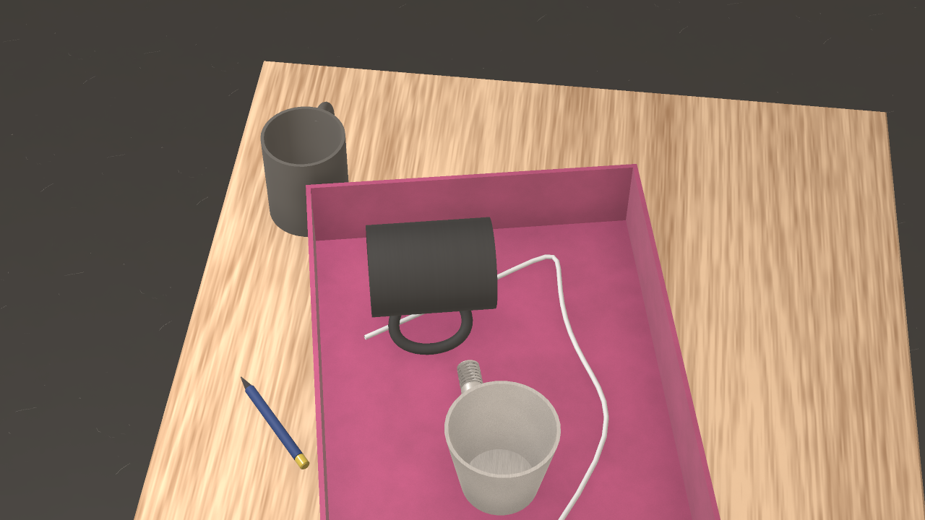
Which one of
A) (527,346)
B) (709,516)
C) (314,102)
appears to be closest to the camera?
(709,516)

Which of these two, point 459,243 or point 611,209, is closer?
point 459,243

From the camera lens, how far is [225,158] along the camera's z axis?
233.2cm

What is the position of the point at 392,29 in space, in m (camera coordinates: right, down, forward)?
(-0.116, -0.379, 2.526)

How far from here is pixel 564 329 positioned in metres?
1.366

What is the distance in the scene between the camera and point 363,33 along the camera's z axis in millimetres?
2518

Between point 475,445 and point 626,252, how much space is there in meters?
0.266

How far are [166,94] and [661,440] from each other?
1.359 meters

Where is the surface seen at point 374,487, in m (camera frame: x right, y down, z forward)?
(-0.072, 0.186, 1.258)

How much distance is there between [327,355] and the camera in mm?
1345

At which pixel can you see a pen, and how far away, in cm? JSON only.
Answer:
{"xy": [275, 425], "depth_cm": 129.0}

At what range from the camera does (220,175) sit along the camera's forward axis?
90.91 inches

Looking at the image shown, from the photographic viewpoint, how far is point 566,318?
1.368 m

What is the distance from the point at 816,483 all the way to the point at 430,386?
0.333 meters

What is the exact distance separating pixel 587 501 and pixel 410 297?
8.90 inches

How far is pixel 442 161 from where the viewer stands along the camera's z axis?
150.2 cm

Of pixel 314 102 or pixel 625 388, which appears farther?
pixel 314 102

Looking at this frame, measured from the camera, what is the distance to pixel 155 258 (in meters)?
2.204
